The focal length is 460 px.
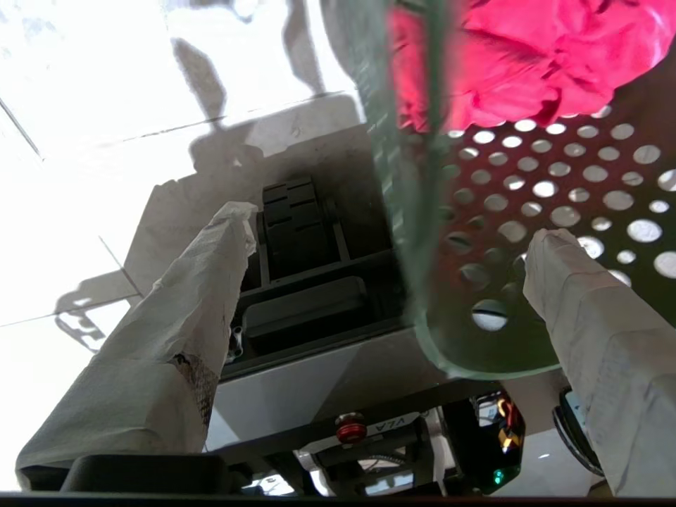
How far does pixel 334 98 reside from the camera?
0.487 metres

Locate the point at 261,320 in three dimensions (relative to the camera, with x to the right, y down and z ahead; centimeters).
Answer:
(-5.8, 5.0, 34.6)

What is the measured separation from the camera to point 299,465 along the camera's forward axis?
0.423 meters

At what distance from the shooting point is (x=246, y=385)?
34.0 cm

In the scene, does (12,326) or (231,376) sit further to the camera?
(12,326)

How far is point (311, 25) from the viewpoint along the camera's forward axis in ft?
1.434

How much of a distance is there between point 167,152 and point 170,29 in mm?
124

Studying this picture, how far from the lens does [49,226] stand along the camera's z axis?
1.703 feet

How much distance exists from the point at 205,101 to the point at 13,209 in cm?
23.9

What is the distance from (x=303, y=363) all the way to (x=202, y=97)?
0.948ft

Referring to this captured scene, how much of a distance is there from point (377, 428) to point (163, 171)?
346mm

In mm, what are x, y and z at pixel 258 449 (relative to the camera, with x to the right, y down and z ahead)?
(-68, 167, 391)

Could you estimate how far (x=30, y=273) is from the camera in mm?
556

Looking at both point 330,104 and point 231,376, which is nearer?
point 231,376

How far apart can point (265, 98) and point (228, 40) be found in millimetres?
64

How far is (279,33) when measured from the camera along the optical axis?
1.430 ft

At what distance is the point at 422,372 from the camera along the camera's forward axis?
1.189 ft

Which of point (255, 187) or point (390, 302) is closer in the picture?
point (390, 302)

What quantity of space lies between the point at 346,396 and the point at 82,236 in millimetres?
370

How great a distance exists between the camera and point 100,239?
54.3cm

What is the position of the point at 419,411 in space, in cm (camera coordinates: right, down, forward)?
(6.9, 13.5, 38.9)
